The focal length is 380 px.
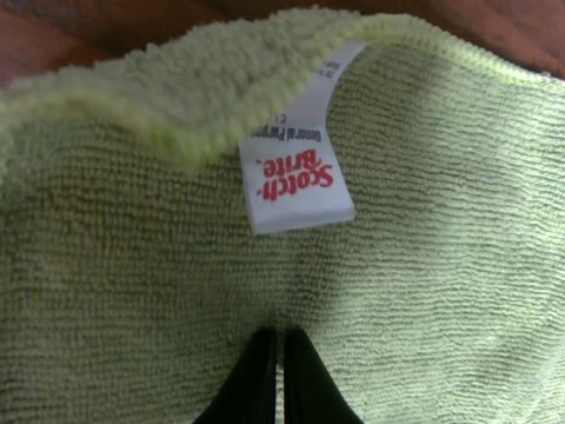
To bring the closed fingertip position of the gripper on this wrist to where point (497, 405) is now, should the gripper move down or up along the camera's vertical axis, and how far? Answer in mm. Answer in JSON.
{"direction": "down", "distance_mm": 35}

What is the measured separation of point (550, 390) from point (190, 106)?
172mm

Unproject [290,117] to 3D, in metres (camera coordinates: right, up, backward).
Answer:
(0.002, 0.019, -0.079)

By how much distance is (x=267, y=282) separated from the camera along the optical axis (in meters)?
0.088

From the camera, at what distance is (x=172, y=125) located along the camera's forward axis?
68 mm

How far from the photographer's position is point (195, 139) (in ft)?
0.230

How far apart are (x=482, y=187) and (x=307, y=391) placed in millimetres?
81

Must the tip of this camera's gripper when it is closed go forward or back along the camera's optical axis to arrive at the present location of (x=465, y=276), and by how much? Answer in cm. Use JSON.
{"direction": "forward", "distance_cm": 2.1}

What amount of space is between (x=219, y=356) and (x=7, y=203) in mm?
53

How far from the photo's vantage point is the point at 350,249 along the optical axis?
0.096 m

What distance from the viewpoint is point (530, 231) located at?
12.4 cm

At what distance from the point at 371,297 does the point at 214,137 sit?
0.060 metres

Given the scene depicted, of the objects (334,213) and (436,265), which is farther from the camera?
(436,265)

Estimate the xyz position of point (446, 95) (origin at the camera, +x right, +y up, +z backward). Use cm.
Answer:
(4.2, 3.0, -9.9)

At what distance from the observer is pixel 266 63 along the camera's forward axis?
0.073 m

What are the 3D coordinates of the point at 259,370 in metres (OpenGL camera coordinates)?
(-0.004, -0.030, -0.072)

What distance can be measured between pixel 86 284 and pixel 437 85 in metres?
0.092

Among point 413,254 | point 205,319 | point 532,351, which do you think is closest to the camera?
point 205,319

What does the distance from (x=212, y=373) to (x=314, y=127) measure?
0.196 feet

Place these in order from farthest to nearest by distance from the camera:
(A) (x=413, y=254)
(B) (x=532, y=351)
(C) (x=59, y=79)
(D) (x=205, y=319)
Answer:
1. (B) (x=532, y=351)
2. (A) (x=413, y=254)
3. (D) (x=205, y=319)
4. (C) (x=59, y=79)

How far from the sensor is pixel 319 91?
0.261 ft

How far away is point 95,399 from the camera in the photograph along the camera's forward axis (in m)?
0.076

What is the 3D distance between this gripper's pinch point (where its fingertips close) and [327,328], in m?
0.015

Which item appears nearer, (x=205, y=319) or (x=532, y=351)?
(x=205, y=319)

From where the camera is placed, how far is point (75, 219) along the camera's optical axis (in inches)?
2.74

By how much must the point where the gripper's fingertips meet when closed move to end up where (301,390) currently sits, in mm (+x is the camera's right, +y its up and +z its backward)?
(6, 4, 31)

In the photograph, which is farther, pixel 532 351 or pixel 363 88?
pixel 532 351
